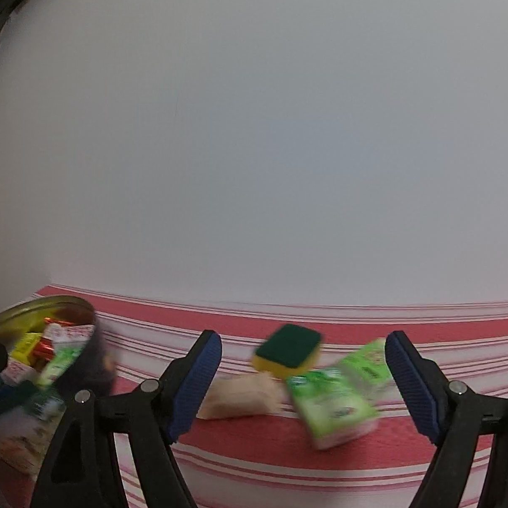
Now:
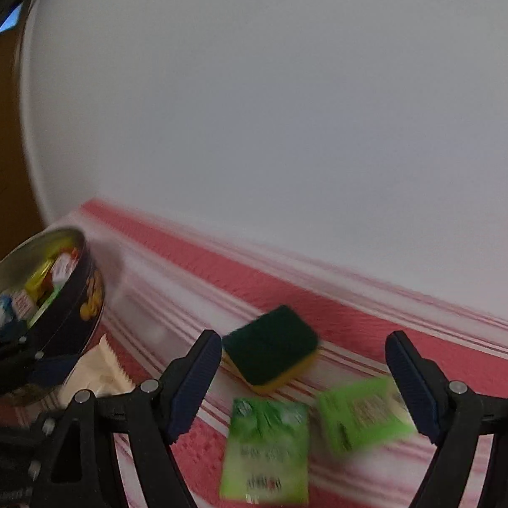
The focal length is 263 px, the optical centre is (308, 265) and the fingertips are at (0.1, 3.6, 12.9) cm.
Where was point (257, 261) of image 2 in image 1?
[260, 313]
